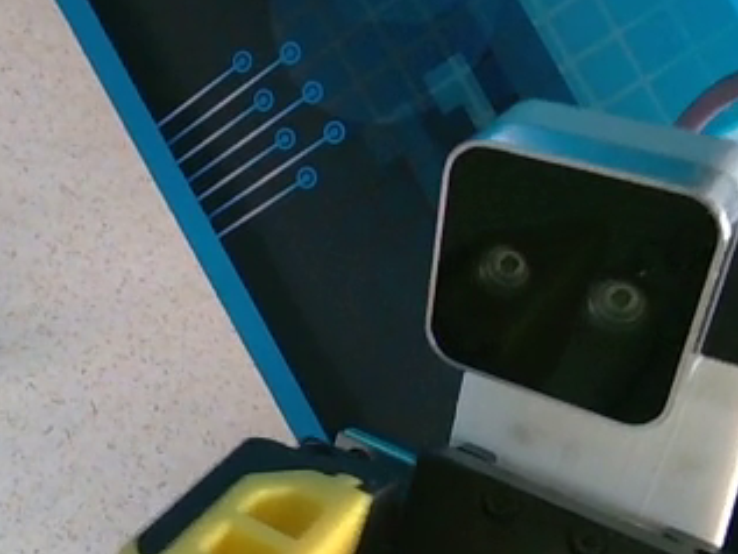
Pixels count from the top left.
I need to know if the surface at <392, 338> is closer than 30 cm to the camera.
No.
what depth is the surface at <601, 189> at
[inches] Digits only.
5.5
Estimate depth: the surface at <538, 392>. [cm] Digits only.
16.0
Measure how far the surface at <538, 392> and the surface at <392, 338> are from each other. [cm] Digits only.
59.6
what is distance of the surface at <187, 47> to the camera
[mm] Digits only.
782
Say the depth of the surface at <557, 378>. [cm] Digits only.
15.7
